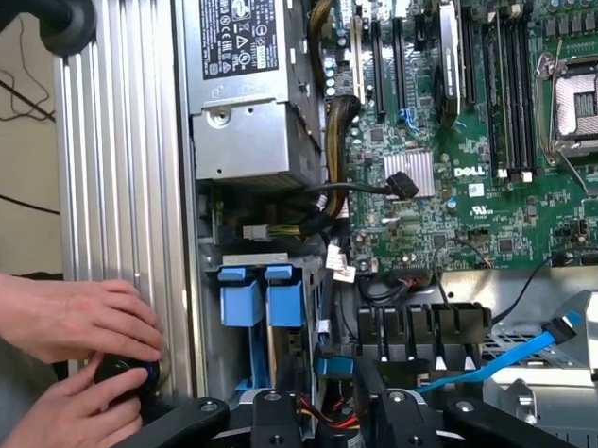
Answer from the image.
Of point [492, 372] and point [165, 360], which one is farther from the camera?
Point [165, 360]
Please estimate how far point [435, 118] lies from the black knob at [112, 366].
Roughly 40.0 cm
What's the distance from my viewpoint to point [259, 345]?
Roughly 27.0 cm
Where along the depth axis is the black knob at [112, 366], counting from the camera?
Roughly 38.2 cm
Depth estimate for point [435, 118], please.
Roughly 32.6 cm
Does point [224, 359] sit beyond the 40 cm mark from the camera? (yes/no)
No
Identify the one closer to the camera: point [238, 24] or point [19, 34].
Point [238, 24]
